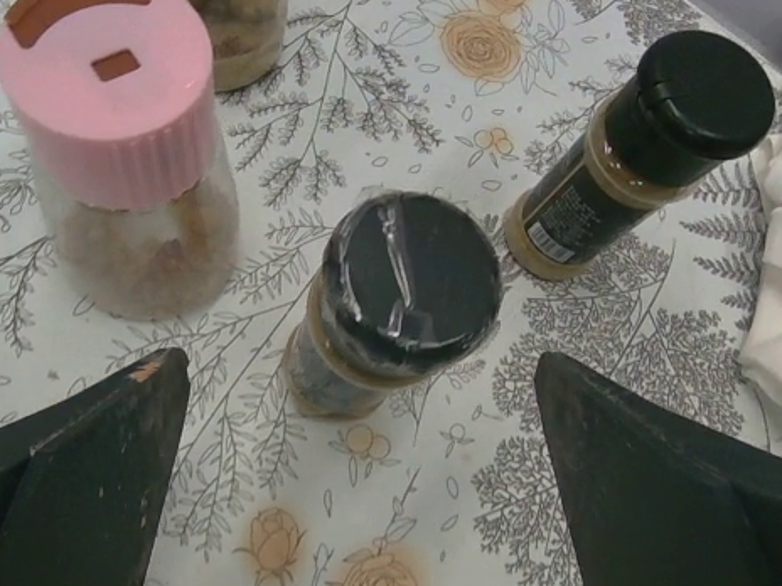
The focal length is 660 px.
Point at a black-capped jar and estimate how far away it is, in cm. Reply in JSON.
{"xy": [405, 290], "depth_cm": 14.1}
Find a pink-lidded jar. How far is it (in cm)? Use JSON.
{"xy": [101, 53], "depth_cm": 14.5}
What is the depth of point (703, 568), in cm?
7.7
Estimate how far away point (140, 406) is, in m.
0.122
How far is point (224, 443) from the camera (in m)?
0.225
